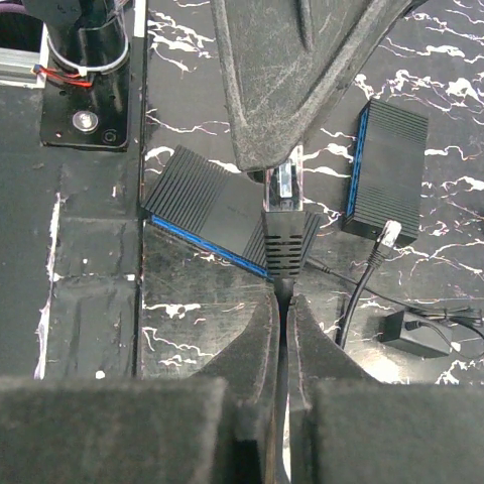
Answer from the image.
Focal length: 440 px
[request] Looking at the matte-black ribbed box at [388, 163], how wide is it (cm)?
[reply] 6.9cm.
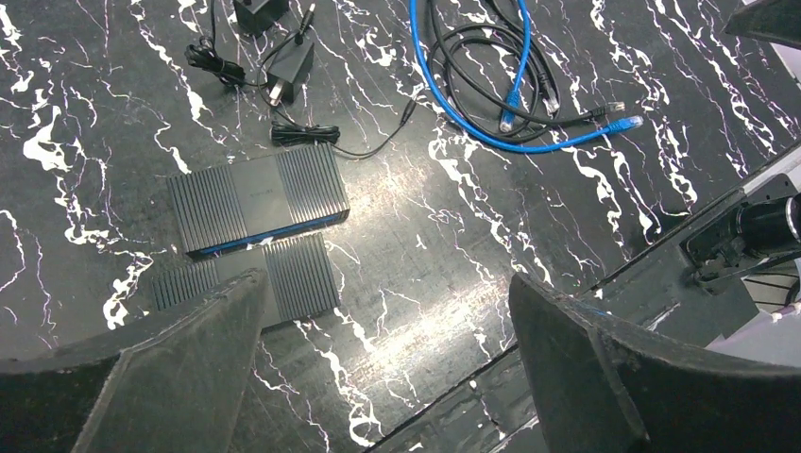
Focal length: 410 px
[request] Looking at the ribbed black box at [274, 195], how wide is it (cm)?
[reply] 6.8cm.
